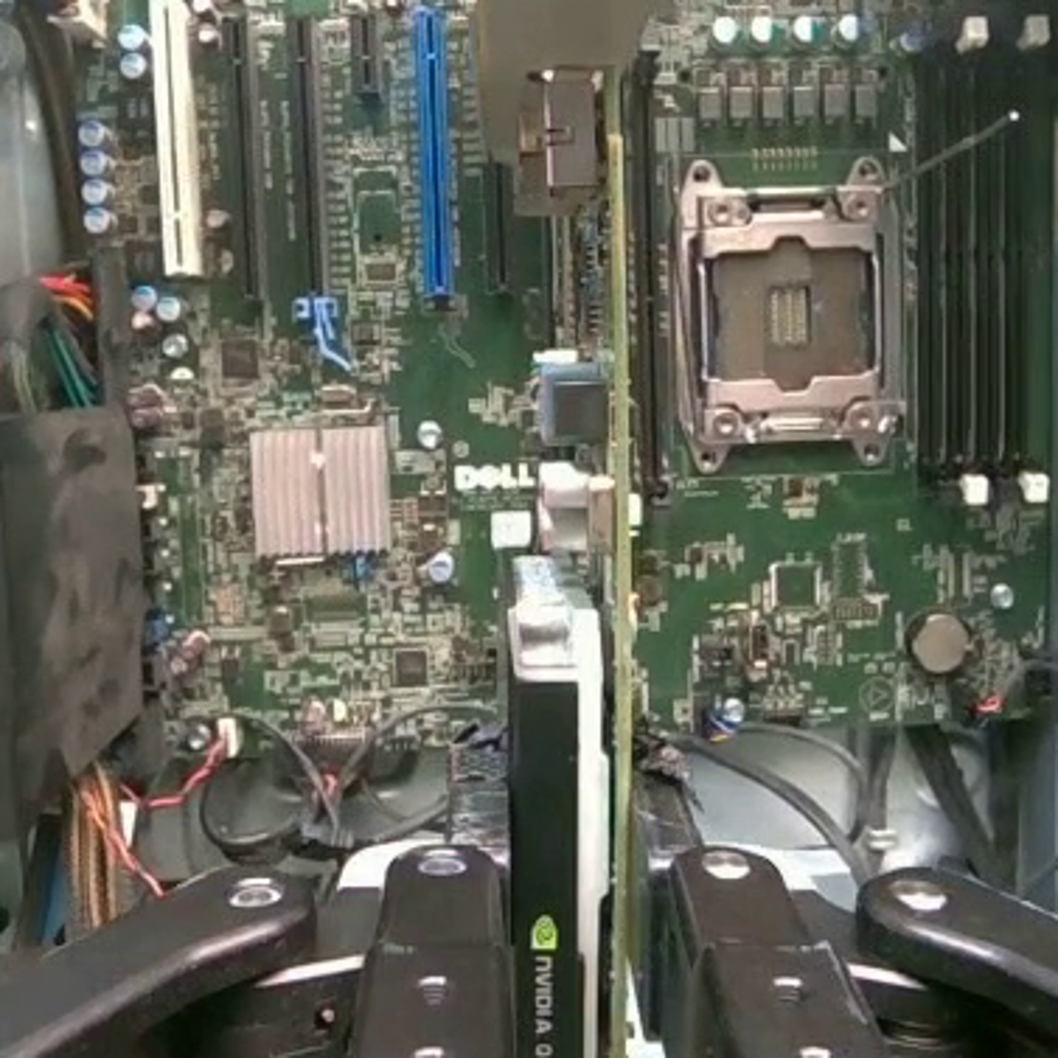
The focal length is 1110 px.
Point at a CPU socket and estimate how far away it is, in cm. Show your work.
Location: (784, 268)
Endpoints: (785, 190), (791, 442)
Size in the image = sqrt((791 - 785)^2 + (442 - 190)^2) = 252 px
Physical size: about 8.3 cm
Depth = focal length * physical size / size in the image = 1110 * 8.3 / 252 = 36.6 cm
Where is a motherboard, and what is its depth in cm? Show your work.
Location: (374, 402)
Endpoints: (131, 276), (1048, 259)
Size in the image = sqrt((1048 - 131)^2 + (276 - 259)^2) = 917 px
Physical size: about 30.5 cm
Depth = focal length * physical size / size in the image = 1110 * 30.5 / 917 = 36.9 cm
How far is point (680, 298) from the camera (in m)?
0.364
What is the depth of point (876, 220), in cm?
36.6
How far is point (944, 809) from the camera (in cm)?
40.1
